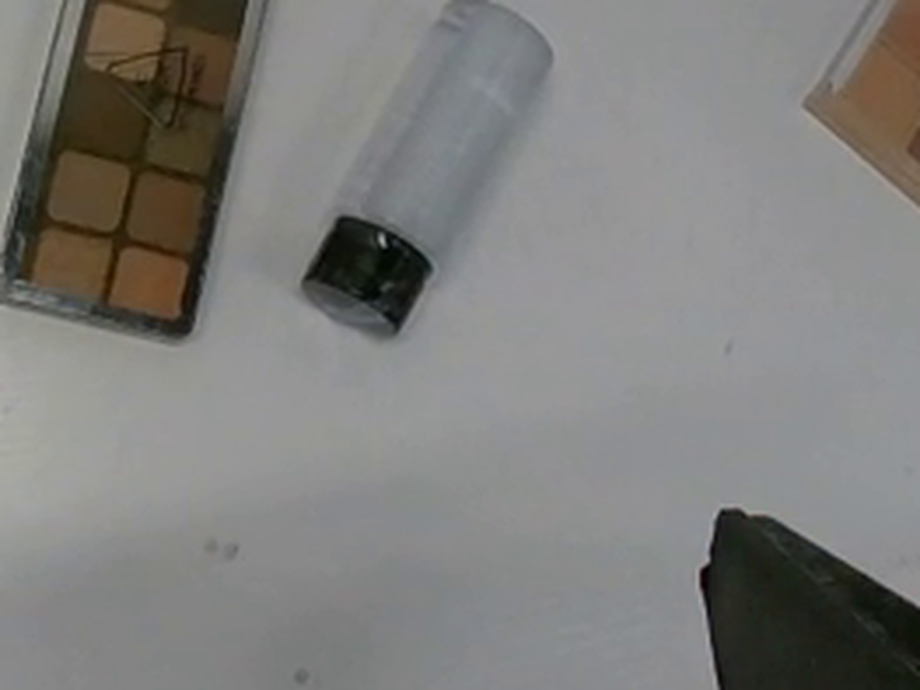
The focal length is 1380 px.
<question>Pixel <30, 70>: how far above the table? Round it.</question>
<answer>It's 0 centimeters up.</answer>
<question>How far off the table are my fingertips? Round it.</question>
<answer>The tips are 22 centimeters up.</answer>
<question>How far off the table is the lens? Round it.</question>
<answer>The camera is at 37 centimeters.</answer>
